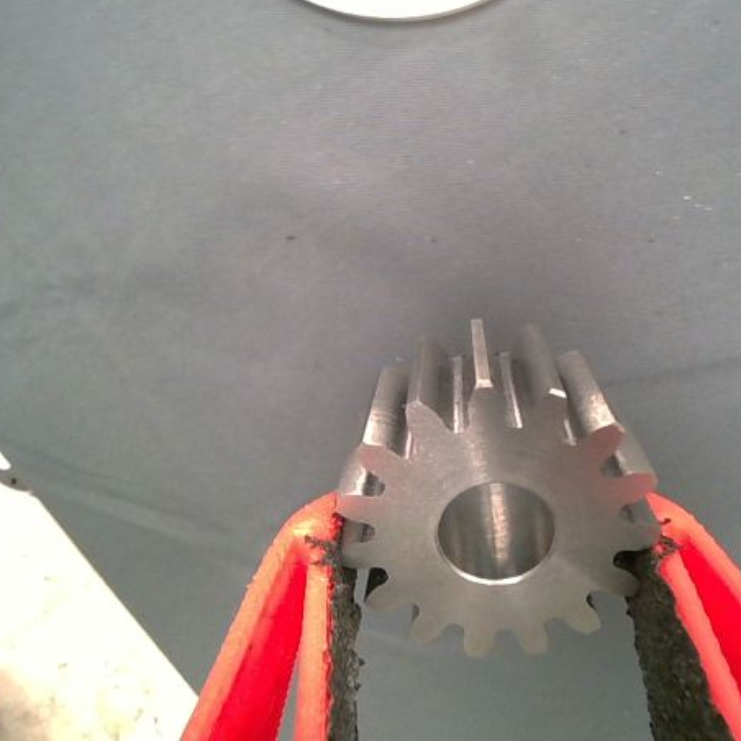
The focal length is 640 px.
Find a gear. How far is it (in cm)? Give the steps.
Location: (474, 548)
Endpoints: (410, 373), (558, 617)
Size in pixels = √((558 - 410)² + (617 - 373)²) = 285 px
True size ≈ 3.9 cm
Depth = focal length × true size / size in pixels = 640 × 3.9 / 285 = 8.8 cm
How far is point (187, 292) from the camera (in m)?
0.21
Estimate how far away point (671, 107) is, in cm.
18.2
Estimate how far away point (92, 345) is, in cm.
22.4
